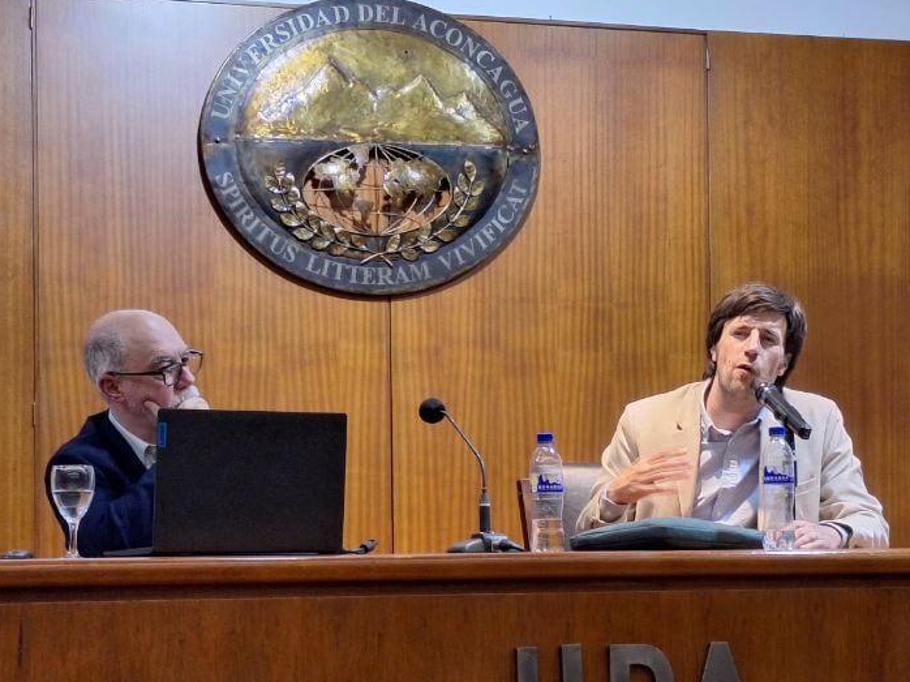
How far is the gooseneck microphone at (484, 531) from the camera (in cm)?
295.3
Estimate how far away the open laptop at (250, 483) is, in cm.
256.6
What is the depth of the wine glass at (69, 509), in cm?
261.1
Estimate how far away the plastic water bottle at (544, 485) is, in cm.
314.7
